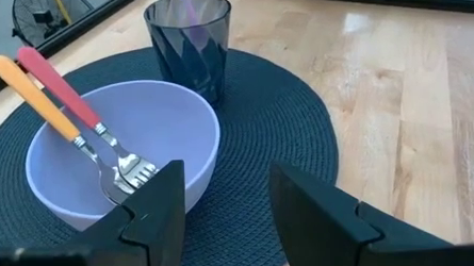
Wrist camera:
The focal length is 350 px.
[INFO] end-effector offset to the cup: Left by 2 centimetres, then up by 2 centimetres, then forward by 23 centimetres
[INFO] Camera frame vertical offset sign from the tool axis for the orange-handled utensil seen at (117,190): Down
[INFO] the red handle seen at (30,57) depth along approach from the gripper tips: 19 centimetres
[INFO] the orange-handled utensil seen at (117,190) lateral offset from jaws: Left by 7 centimetres
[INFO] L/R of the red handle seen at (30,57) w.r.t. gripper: Left
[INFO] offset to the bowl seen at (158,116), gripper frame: Left by 4 centimetres, then down by 6 centimetres, then forward by 20 centimetres
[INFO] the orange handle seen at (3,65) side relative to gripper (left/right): Left
